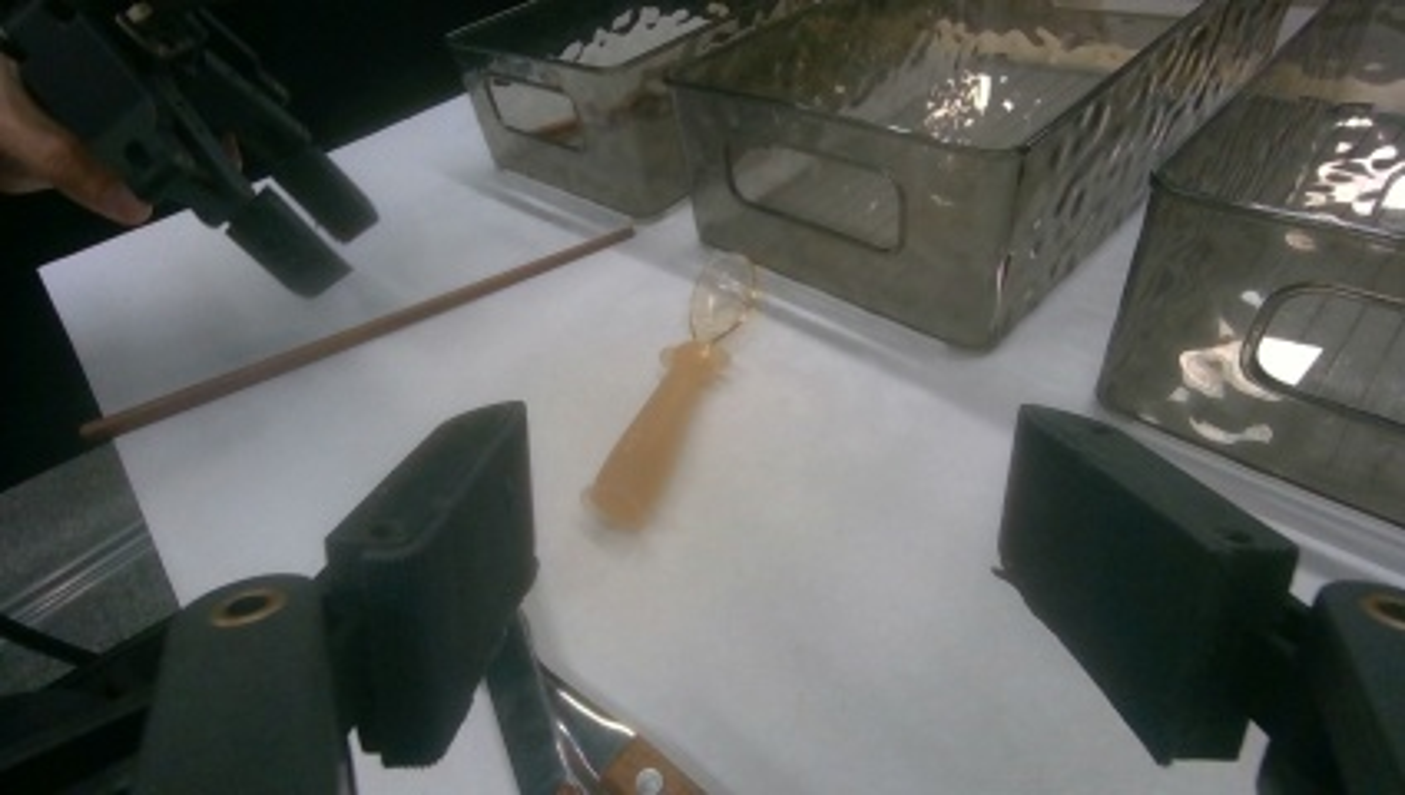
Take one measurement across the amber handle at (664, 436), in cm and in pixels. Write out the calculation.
Actual size: about 1.8 cm
Edge pixels: (635, 420), (681, 446)
Apparent size = sqrt((681 - 635)^2 + (446 - 420)^2) = 53 px
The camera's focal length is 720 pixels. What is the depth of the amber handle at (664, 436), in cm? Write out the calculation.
Depth = focal length * actual size / apparent size = 720 * 1.8 / 53 = 24.5 cm
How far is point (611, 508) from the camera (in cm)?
22.0
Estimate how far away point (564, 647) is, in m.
0.198
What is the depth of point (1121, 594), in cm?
7.8
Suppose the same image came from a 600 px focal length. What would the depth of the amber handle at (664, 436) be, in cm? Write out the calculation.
Depth = focal length * actual size / apparent size = 600 * 1.8 / 53 = 20.4 cm
